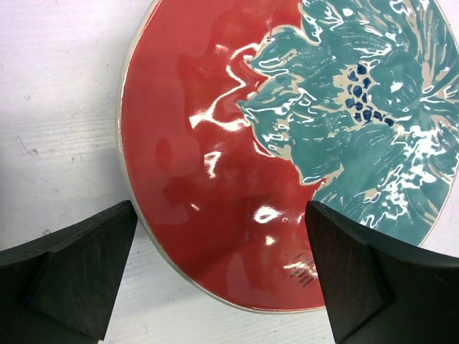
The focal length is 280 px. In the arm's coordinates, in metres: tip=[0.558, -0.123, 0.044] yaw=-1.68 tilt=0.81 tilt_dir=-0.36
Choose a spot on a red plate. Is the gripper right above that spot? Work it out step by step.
Red plate: at (220, 204)
Going straight down, the gripper lands at: (217, 203)
Offset right in the image ≈ 0.002 m
Offset up in the image ≈ -0.001 m
Image right, in the arm's axes = (cos(yaw), sin(yaw)) = (cos(-1.68), sin(-1.68)) = (-0.109, -0.994)
Image up, in the arm's axes = (-sin(yaw), cos(yaw)) = (0.994, -0.109)
Move = offset right × image right + offset up × image up = 0.002 × (-0.109, -0.994) + (-0.001) × (0.994, -0.109) = (-0.001, -0.002) m
Goal = tip + move = (0.558, -0.123) + (-0.001, -0.002) = (0.557, -0.125) m
Length of the move = √((-0.001)² + (-0.002)²) = 0.002 m
Lined up (within 0.02 m)? 0.002 < 0.02, so yes
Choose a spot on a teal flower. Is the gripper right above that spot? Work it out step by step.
Teal flower: at (354, 104)
Going straight down, the gripper lands at: (217, 203)
Offset right in the image ≈ 0.088 m
Offset up in the image ≈ 0.057 m
Image right, in the arm's axes = (cos(yaw), sin(yaw)) = (cos(-1.68), sin(-1.68)) = (-0.109, -0.994)
Image up, in the arm's axes = (-sin(yaw), cos(yaw)) = (0.994, -0.109)
Move = offset right × image right + offset up × image up = 0.088 × (-0.109, -0.994) + 0.057 × (0.994, -0.109) = (0.047, -0.094) m
Goal = tip + move = (0.558, -0.123) + (0.047, -0.094) = (0.605, -0.217) m
Length of the move = √(0.047² + (-0.094)²) = 0.105 m
Lined up (within 0.02 m)? 0.105 ≥ 0.02, so no
